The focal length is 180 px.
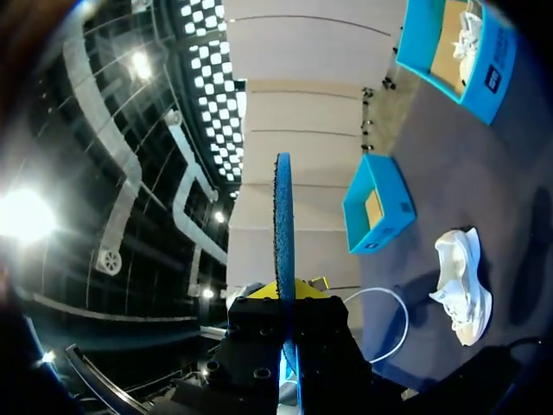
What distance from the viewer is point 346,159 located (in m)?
2.532

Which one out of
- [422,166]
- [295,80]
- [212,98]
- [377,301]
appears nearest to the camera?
[422,166]

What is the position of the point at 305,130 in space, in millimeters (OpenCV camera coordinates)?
(237, -1183, 2452)

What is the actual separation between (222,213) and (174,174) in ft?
7.756

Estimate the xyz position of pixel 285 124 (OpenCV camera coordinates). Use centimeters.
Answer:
(-5.0, -127.4, 240.8)

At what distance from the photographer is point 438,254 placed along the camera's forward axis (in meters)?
0.393

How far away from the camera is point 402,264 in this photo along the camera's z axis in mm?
584

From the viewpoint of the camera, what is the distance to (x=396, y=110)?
158.7cm

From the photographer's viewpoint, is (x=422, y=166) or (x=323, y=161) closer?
(x=422, y=166)

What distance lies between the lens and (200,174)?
588.5cm

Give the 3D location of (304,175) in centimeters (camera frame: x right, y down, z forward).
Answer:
(21.9, -51.7, 253.2)

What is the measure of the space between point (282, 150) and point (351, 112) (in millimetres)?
1215

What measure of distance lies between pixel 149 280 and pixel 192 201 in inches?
124.29

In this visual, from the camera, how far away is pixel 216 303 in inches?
238.73

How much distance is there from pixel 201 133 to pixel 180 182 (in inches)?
68.10

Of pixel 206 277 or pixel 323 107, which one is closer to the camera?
pixel 323 107

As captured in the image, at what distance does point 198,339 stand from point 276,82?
7808 mm

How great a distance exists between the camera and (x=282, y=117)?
236.8cm

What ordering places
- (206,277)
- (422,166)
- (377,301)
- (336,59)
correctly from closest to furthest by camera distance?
(422,166), (377,301), (336,59), (206,277)

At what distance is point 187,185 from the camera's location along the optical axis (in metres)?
5.337

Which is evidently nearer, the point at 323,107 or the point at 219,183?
the point at 323,107

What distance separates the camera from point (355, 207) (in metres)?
0.960

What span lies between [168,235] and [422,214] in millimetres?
5844
